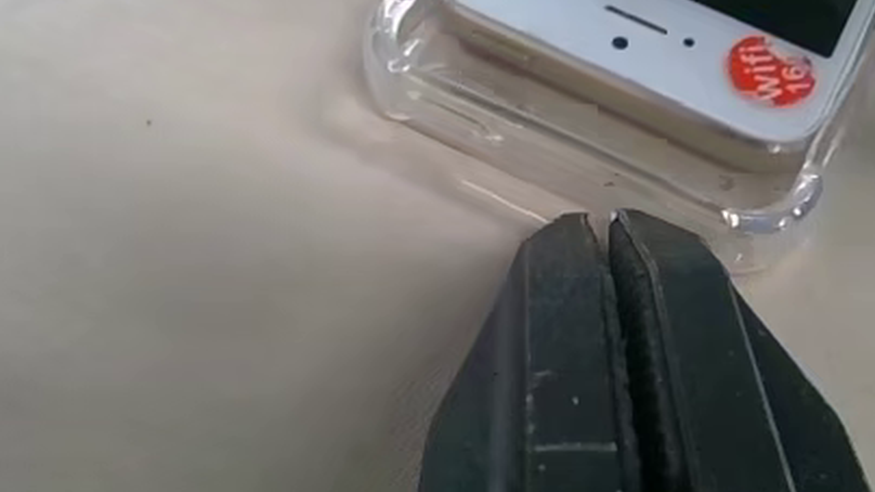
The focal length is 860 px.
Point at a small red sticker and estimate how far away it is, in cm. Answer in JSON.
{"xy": [776, 79], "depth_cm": 10.2}
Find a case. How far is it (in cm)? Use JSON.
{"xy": [564, 141], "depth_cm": 10.6}
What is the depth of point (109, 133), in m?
0.105
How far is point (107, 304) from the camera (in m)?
0.094
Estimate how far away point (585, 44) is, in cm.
10.3
